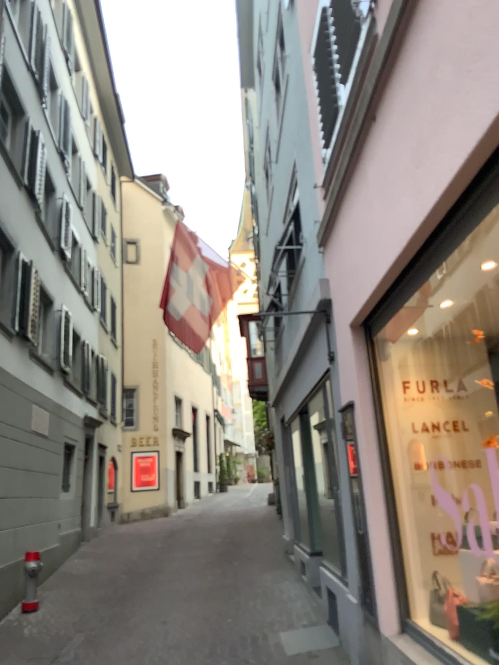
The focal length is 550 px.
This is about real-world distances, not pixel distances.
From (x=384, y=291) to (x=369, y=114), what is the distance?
1081mm

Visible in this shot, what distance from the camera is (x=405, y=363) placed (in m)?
4.17

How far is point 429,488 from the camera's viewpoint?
386 cm

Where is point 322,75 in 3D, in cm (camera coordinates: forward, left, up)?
(411, -54, 192)

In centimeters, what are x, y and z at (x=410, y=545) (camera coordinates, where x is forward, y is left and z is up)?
(382, -112, -151)

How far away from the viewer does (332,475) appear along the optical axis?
16.1 feet

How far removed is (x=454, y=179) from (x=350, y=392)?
2.27m

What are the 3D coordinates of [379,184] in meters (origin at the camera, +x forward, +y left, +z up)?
(3.22, -0.76, 0.86)

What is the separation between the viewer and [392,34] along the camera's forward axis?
277 cm

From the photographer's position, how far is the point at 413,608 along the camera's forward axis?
3.70m

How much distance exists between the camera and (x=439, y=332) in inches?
159

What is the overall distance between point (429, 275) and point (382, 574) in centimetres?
208

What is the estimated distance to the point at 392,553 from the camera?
3.74 m

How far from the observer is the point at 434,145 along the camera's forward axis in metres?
2.37

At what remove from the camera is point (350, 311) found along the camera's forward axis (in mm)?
3881
